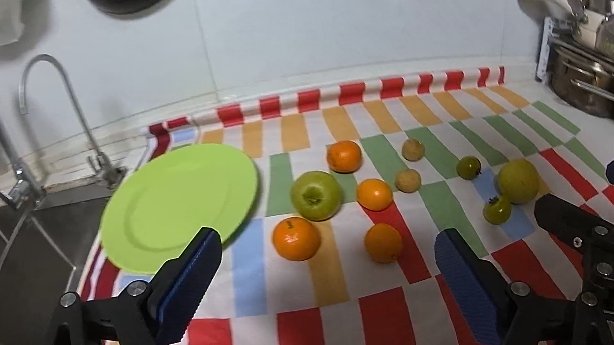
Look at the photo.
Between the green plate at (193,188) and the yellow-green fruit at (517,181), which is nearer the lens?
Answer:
yellow-green fruit
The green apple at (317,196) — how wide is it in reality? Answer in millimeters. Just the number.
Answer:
47
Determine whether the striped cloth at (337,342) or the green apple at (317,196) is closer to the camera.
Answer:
striped cloth
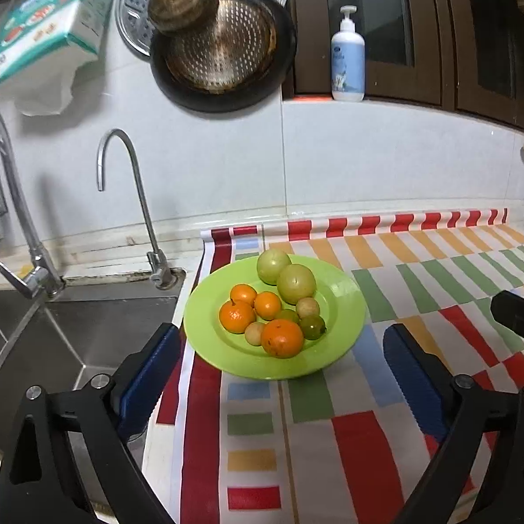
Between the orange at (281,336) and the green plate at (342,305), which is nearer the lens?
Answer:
orange
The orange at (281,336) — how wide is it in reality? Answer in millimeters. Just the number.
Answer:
42
